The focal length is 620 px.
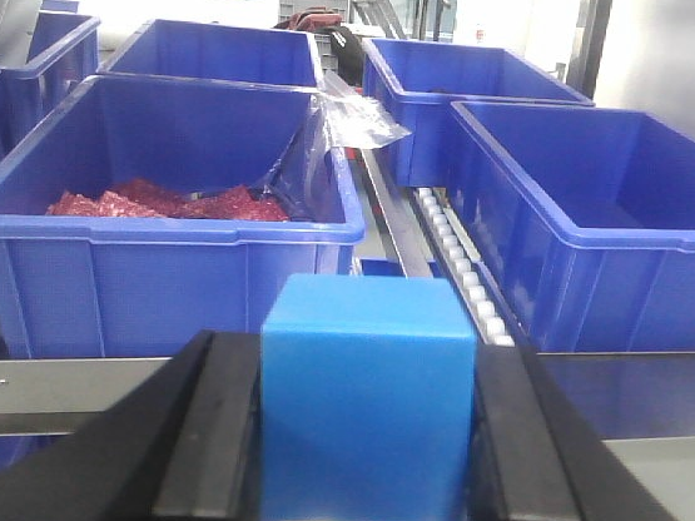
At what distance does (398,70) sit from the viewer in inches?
54.76

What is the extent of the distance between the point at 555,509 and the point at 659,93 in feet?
3.722

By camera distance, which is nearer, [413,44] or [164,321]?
[164,321]

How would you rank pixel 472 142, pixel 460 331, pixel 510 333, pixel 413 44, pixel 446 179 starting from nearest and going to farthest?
pixel 460 331
pixel 510 333
pixel 472 142
pixel 446 179
pixel 413 44

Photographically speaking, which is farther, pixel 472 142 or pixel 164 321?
pixel 472 142

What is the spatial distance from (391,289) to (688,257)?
64.6 centimetres

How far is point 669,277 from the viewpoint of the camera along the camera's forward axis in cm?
65.1

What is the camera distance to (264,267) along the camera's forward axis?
0.578 meters

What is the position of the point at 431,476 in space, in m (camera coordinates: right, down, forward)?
(0.014, 0.037, 0.106)

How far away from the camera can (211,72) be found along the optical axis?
4.439ft

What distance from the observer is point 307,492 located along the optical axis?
0.107 m

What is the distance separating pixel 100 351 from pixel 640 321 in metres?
0.558

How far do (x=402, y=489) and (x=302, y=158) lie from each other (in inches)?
32.67

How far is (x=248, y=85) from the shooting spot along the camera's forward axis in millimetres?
948

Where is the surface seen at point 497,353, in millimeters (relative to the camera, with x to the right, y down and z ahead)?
(26, 16, 108)

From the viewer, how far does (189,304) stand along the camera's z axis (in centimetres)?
59.5

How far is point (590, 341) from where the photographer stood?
0.678 metres

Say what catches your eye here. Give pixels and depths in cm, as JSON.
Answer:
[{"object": "bright blue block", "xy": [368, 401], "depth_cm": 9.9}]
